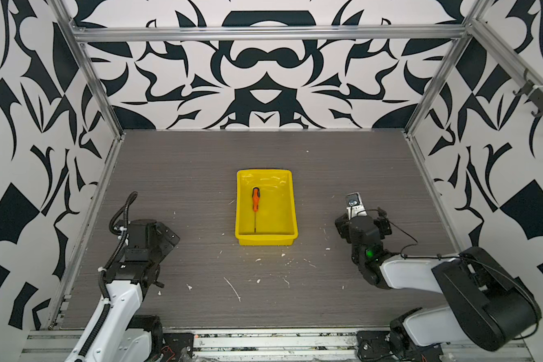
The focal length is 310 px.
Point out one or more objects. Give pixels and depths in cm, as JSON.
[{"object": "orange handled screwdriver", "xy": [255, 194], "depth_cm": 101.8}, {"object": "yellow plastic bin", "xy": [265, 212], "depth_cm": 99.6}, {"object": "aluminium frame crossbar", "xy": [76, 33], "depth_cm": 93.1}]
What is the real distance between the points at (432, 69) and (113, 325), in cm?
117.2
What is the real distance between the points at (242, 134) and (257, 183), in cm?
26.6
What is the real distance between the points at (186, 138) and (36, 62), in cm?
54.4
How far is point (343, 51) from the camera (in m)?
1.02
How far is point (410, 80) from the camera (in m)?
1.11
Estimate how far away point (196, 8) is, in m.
0.91
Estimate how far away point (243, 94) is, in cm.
114.7
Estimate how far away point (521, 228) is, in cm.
76.8
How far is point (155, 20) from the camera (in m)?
0.94
